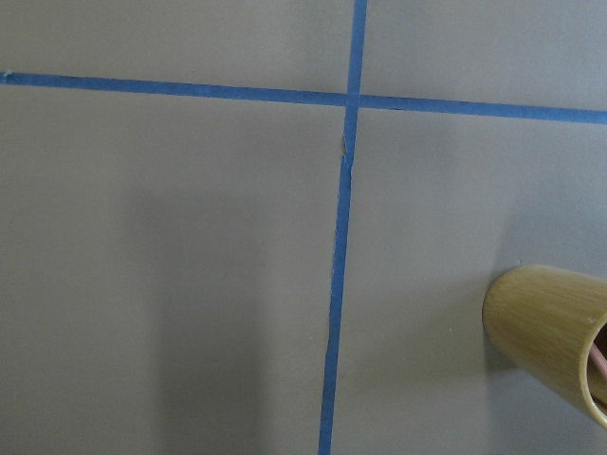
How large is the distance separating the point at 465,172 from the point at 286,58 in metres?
0.170

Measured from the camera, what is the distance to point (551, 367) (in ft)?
0.838

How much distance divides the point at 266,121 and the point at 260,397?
0.226 metres

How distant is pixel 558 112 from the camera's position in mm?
348

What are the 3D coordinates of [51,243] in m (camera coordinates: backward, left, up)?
(-0.362, 0.209, -0.014)

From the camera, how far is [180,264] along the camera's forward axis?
36.0 centimetres

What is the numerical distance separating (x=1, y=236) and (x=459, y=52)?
0.403 meters

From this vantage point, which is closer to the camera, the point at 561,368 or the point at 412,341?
the point at 561,368

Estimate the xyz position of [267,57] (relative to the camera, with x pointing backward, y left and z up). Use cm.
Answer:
(-35.3, 3.0, 13.6)

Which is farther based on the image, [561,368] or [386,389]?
[386,389]

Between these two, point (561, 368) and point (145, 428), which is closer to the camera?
point (561, 368)

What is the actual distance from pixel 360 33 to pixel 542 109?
6.19 inches

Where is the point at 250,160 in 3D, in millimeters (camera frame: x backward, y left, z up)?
(-356, 44, 53)

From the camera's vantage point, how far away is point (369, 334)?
1.175 feet

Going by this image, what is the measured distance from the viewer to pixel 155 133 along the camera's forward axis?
0.357 m

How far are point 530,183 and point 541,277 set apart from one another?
0.082 metres

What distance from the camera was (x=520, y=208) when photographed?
1.154 feet

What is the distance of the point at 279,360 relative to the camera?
1.184ft

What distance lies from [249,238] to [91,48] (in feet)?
0.659

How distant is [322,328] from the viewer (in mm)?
359

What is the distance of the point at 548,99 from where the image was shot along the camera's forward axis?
1.143 ft
